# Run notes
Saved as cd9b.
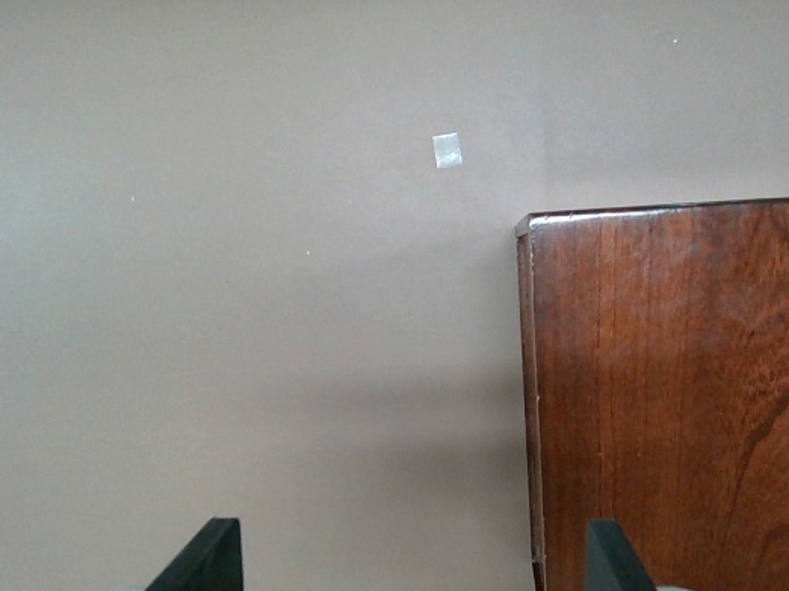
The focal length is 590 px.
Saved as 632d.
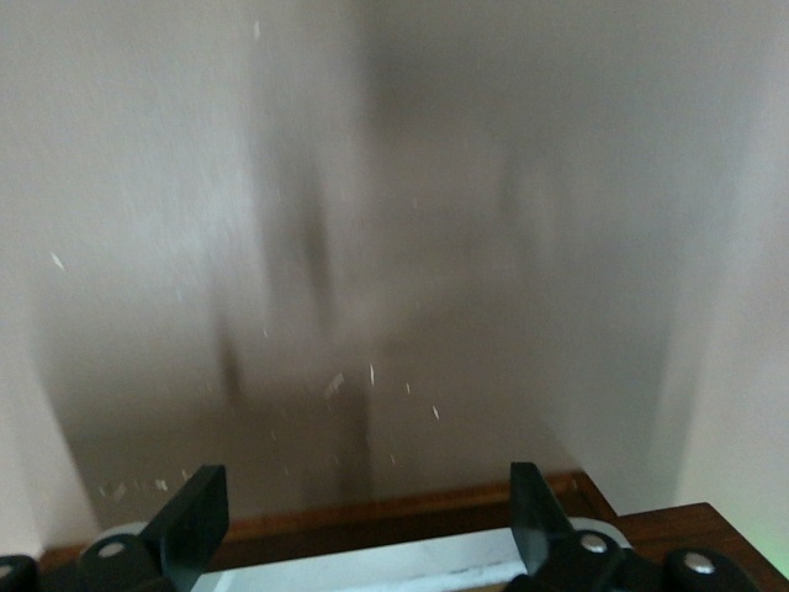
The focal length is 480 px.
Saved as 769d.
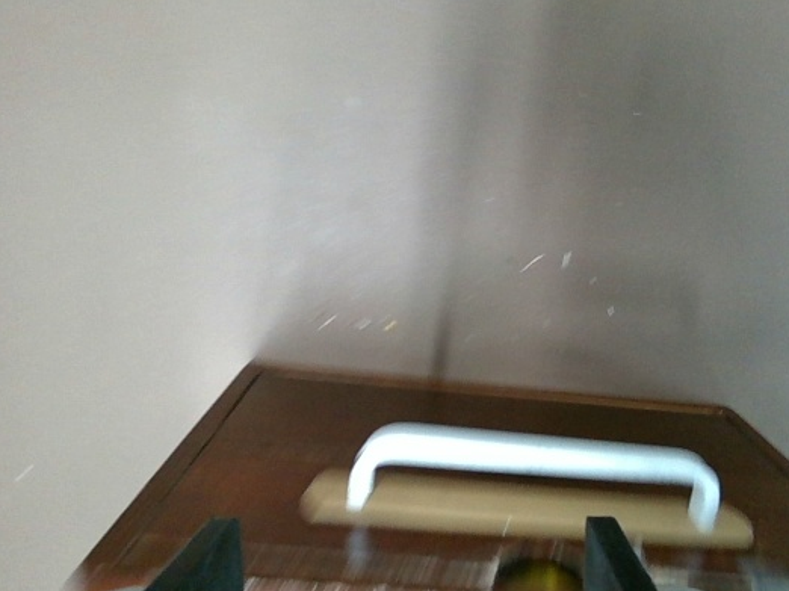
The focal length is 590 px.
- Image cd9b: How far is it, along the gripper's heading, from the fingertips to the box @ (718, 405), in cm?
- 19.2cm
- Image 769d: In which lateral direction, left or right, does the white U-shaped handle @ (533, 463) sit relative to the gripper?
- right
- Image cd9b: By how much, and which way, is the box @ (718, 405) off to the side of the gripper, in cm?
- 17.3cm to the right
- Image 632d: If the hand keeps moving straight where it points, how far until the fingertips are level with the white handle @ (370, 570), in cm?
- 6.6cm
